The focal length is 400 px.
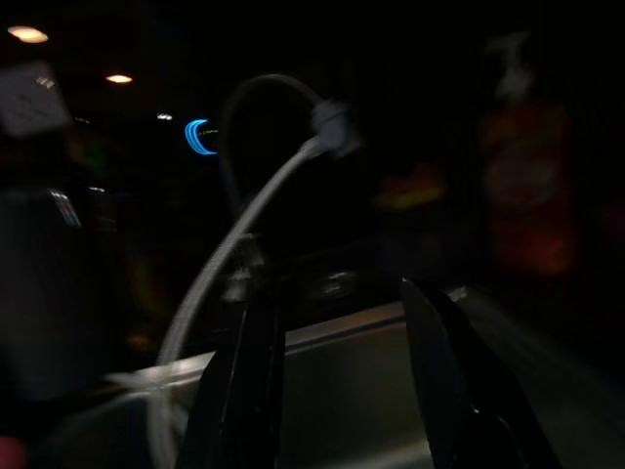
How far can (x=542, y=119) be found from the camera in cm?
40.6

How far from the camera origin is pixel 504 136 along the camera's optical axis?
1.404ft

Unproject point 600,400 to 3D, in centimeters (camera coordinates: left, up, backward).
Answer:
(-21.5, -12.9, -28.8)

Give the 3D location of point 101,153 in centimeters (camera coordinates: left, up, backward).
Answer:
(27.6, 9.6, -50.8)

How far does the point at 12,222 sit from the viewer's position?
1.257 feet

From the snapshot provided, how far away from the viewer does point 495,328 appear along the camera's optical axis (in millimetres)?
407

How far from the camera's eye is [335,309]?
1.641 feet

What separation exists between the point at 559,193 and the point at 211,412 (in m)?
0.454

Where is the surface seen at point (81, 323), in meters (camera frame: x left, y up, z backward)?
(0.258, -0.108, -0.432)

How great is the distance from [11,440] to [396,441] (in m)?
0.402

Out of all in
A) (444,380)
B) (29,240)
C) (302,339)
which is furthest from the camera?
(302,339)

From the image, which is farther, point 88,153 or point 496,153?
point 88,153

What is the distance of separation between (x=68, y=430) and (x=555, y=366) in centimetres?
49.0

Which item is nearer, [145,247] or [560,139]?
[560,139]

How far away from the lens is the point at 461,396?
0.068 m

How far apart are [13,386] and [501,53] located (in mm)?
661

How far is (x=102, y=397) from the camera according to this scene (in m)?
0.449

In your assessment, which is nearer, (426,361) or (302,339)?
(426,361)

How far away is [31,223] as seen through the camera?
39.3cm

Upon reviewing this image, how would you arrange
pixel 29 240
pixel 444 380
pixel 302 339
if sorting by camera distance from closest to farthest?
pixel 444 380, pixel 29 240, pixel 302 339

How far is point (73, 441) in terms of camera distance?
0.409 m

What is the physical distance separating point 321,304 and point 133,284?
0.776ft

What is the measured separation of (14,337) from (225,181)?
0.912 ft
